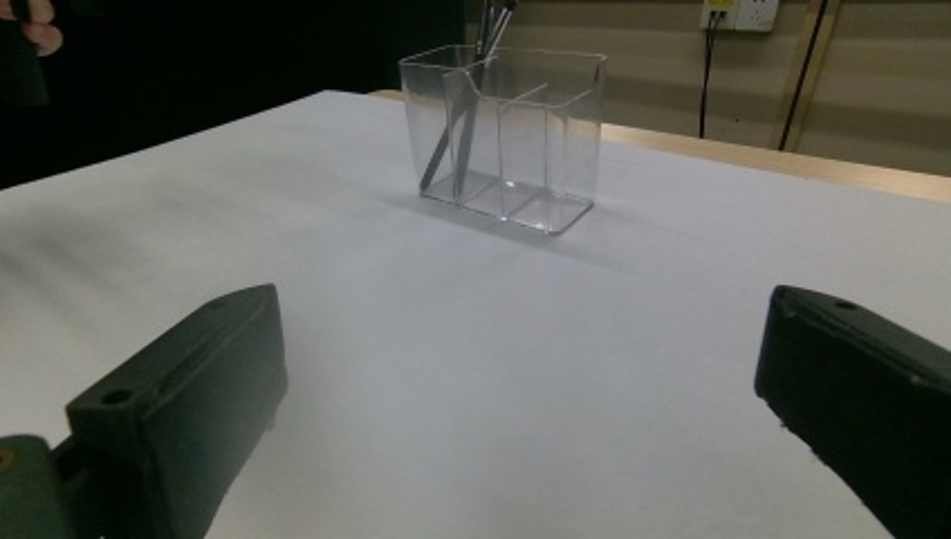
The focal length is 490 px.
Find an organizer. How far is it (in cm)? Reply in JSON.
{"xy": [508, 135], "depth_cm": 29.9}
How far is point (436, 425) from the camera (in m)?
0.20
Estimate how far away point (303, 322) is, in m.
0.27
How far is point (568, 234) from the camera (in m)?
0.32
